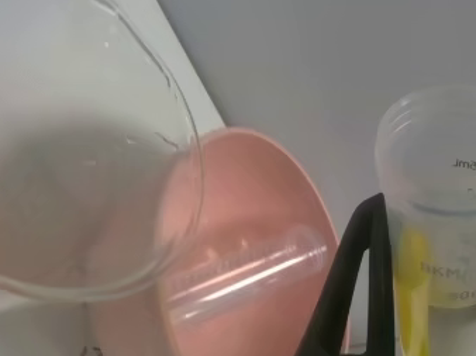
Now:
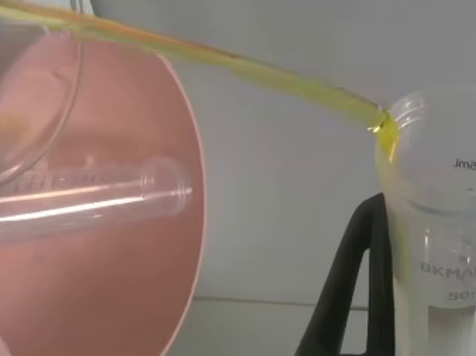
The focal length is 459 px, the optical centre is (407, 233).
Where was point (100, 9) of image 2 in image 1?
[229, 120]
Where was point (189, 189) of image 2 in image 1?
[324, 247]
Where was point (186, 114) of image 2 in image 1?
[306, 183]
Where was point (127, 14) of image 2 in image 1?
[248, 117]
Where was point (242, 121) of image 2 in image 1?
[356, 175]
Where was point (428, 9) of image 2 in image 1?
out of view
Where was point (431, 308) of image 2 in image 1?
moved
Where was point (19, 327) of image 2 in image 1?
out of view
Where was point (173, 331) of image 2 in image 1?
out of view
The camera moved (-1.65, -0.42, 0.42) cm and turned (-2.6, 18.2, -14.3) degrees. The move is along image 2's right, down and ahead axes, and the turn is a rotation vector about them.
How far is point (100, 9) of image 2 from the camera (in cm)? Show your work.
Match in image 1: (229, 120)
Lens distortion: too large to triangulate
Estimated depth ≈ 26.2 cm
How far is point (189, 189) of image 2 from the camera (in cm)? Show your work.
Match in image 1: (324, 247)
Lens distortion: small
Without the rotation = (324, 247) rotated by (2.6, -18.2, 14.3) degrees = (162, 183)
Disparity in x = 162 - 189 = -27 px
Pixels from centre = 162 - 407 = -245 px
Depth = (focal length × move right - pixels from centre × move ahead) / disparity = (459 × (-1.65) - (-245) × 0.42) / (-27) = (-757.35 - (-102.9)) / (-27) = -654.45 / (-27) = 24.2 cm
